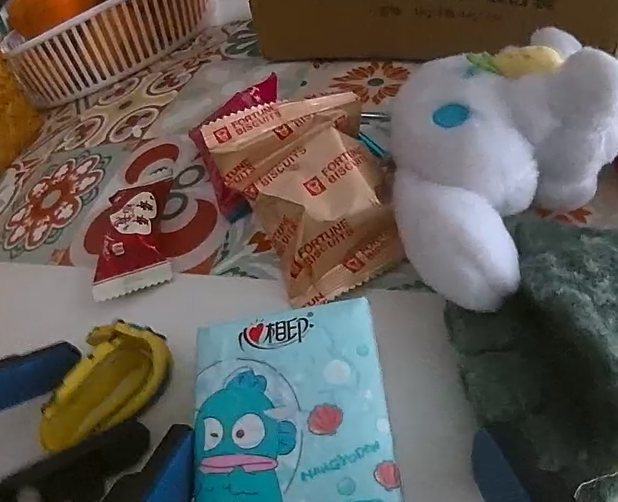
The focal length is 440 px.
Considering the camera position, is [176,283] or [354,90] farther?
[354,90]

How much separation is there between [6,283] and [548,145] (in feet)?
0.862

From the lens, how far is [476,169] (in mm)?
129

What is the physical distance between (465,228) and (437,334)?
0.039m

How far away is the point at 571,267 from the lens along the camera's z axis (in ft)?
0.373

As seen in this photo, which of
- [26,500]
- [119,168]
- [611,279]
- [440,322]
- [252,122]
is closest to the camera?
[26,500]

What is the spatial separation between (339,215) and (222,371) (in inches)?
2.52

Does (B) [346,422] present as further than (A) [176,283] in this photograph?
No

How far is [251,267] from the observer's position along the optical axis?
0.172 m

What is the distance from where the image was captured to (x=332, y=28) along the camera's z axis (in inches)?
9.99

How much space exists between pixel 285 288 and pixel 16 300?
14.8 cm

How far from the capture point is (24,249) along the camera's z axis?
218 millimetres

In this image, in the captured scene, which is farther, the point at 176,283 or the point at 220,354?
the point at 176,283

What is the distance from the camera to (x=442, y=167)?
13.4cm

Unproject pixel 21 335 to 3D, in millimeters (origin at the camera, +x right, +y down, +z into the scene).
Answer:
(-138, 35, 176)

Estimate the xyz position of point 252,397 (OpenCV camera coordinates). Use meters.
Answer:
(-0.015, 0.036, 0.107)

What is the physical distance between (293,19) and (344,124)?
0.443 ft

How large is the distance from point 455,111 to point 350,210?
0.049 m

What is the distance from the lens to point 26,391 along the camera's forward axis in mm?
131

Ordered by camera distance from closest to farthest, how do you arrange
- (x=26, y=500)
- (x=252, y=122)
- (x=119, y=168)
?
(x=26, y=500) → (x=252, y=122) → (x=119, y=168)

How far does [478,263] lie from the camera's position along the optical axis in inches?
4.48

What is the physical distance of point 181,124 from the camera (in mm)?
259

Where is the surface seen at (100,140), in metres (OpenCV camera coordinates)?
(-0.144, -0.080, 0.276)
